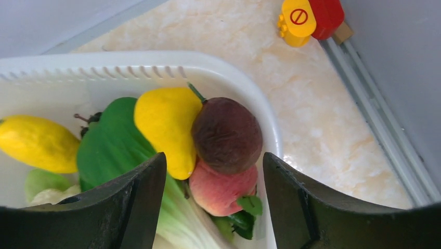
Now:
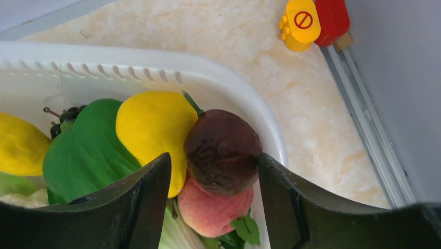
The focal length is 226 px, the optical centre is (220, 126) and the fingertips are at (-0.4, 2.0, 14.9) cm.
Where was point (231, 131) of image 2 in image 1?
[229, 113]
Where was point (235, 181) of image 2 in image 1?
[235, 157]
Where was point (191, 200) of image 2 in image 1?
[200, 180]
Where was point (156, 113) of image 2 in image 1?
[167, 103]
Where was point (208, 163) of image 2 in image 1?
[209, 142]
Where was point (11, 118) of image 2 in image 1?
[48, 120]
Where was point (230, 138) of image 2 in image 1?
[228, 119]
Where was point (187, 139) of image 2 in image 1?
[193, 124]
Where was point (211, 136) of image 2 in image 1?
[212, 118]
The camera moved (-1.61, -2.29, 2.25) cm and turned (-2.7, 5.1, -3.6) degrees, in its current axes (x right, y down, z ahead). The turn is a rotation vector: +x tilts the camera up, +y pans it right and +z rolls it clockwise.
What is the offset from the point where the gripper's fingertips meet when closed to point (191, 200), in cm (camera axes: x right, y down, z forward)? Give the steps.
Match in image 1: (200, 180)
Lens distortion: small
Without the rotation = (200, 180) rotated by (2.7, -5.1, 3.6) degrees = (177, 167)
Shift in y = 167 - 200 = -33 px
Pixels from centre = 167 - 126 = 41 px
Depth = (focal length * move down - pixels from centre * move ahead) / shift = (226 * (-2.29) - 41 * 2.25) / (-33) = (-517.54 - 92.25) / (-33) = -609.79 / (-33) = 18.5 cm
Right of the camera = (x - centre x) * depth / focal length = (191 - 220) * 18.5 / 226 = -2.4 cm
Down from the camera = (y - centre y) * depth / focal length = (200 - 126) * 18.5 / 226 = 6.1 cm
Offset = (right, down, depth) - fingertips = (-2.4, 6.1, 18.5) - (-0.4, 2.0, 14.9) = (-2.0, 4.1, 3.6) cm
Between the fingers? no
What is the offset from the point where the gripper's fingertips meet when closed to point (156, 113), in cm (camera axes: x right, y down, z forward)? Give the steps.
Match in image 1: (167, 103)
Lens distortion: small
Without the rotation = (167, 103) rotated by (2.7, -5.1, 3.6) degrees = (147, 87)
Shift in y = 87 - 113 = -26 px
Pixels from centre = 87 - 126 = -39 px
Depth = (focal length * move down - pixels from centre * move ahead) / shift = (226 * (-2.29) - (-39) * 2.25) / (-26) = (-517.54 - (-87.75)) / (-26) = -429.79 / (-26) = 16.5 cm
Right of the camera = (x - centre x) * depth / focal length = (156 - 220) * 16.5 / 226 = -4.7 cm
Down from the camera = (y - centre y) * depth / focal length = (113 - 126) * 16.5 / 226 = -0.9 cm
Offset = (right, down, depth) - fingertips = (-4.7, -0.9, 16.5) - (-0.4, 2.0, 14.9) = (-4.3, -2.9, 1.6) cm
Between the fingers? no
